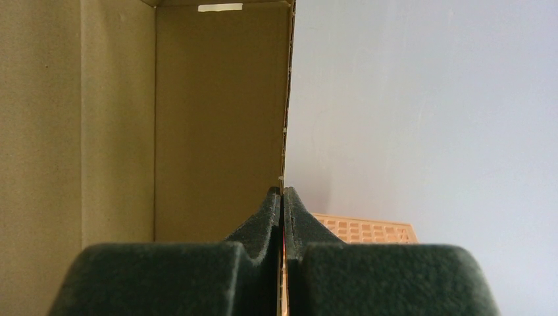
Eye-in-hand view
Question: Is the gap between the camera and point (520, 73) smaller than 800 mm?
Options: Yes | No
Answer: Yes

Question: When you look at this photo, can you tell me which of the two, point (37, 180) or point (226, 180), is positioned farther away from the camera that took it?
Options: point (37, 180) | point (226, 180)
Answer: point (226, 180)

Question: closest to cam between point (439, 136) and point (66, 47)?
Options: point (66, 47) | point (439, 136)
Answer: point (66, 47)

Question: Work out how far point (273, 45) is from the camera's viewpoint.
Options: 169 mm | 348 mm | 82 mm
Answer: 169 mm

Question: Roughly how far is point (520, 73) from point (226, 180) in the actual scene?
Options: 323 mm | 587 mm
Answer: 587 mm

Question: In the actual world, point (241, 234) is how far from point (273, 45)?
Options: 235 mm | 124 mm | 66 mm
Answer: 124 mm

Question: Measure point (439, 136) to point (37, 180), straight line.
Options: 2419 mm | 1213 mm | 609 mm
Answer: 609 mm

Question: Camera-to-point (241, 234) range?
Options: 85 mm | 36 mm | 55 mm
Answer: 85 mm

